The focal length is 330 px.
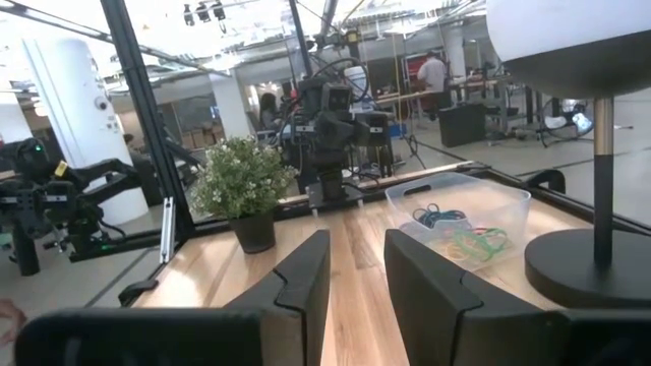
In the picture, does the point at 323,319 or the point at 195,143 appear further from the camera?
the point at 195,143

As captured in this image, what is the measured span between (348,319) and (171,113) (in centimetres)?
467.7

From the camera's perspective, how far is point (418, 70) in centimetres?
447.5

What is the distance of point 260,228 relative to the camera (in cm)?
60.7

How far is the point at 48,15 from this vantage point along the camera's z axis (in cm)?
342.3

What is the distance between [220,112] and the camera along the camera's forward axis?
14.885 ft

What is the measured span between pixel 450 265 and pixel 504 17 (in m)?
0.323

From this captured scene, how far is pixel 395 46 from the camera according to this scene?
14.336 ft

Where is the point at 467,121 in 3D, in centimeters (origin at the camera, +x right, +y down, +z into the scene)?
(192.3, -87.0, 453.1)

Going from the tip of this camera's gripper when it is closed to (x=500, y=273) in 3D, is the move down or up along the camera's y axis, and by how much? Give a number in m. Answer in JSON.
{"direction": "down", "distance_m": 0.094}

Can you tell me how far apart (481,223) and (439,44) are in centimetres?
467.3

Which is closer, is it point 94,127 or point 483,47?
point 94,127

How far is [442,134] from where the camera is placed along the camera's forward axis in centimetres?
453.7

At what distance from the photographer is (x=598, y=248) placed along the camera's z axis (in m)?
0.362

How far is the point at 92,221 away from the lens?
779 millimetres

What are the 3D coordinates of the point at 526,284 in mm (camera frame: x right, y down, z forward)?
(237, 118, 391)

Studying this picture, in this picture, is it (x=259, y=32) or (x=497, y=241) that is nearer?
(x=497, y=241)

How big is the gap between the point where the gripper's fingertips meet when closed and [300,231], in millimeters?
585

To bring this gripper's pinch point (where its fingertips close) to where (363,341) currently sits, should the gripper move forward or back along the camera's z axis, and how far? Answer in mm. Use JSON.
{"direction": "forward", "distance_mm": 246}

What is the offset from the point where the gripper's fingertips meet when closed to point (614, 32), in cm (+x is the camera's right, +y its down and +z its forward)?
(20.8, -13.5, 14.1)

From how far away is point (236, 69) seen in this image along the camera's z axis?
14.729ft

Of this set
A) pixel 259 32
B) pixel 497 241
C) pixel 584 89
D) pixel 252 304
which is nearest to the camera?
pixel 252 304

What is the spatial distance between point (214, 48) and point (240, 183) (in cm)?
437.2

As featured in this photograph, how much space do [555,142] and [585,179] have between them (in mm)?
1334

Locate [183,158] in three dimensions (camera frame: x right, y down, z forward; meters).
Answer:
(-0.318, -0.059, 0.733)

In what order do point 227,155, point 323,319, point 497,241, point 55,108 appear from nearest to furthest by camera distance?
1. point 323,319
2. point 497,241
3. point 227,155
4. point 55,108

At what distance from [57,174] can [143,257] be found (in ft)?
0.904
